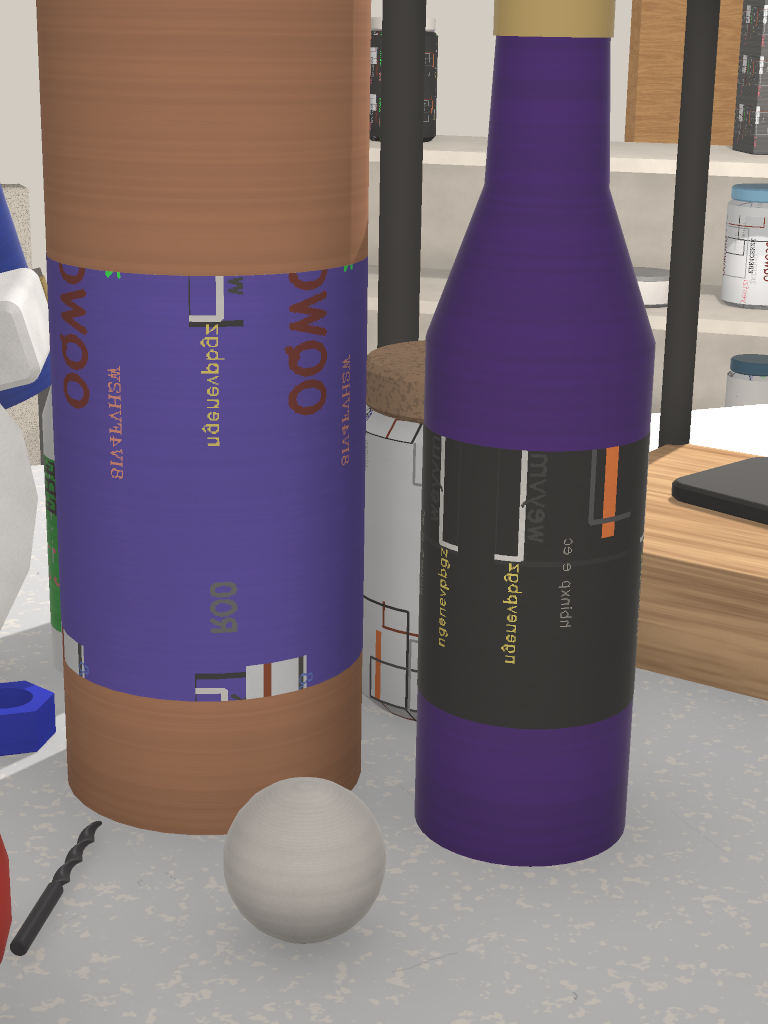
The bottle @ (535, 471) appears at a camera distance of 41.6 cm.
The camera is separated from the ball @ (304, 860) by 38.8 cm.
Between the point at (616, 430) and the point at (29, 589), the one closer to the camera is the point at (616, 430).
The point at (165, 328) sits 42.1 cm from the camera.
